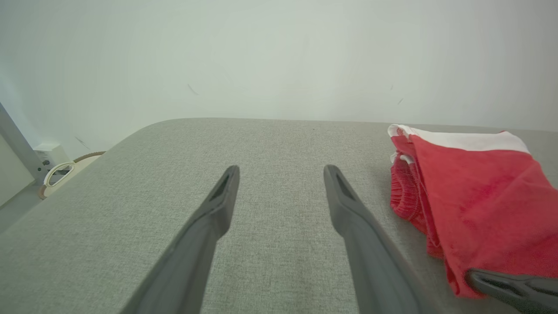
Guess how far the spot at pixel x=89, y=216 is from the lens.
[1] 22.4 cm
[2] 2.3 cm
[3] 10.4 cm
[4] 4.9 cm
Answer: 1
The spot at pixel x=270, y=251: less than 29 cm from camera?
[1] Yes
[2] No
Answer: 1
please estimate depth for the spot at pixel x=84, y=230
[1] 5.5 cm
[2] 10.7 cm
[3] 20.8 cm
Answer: 3
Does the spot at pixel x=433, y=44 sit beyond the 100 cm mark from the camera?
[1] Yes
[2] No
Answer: 2
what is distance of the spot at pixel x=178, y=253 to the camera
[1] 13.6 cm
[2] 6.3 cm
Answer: 2
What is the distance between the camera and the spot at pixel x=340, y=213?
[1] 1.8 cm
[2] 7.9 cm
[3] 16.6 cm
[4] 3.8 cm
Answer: 2
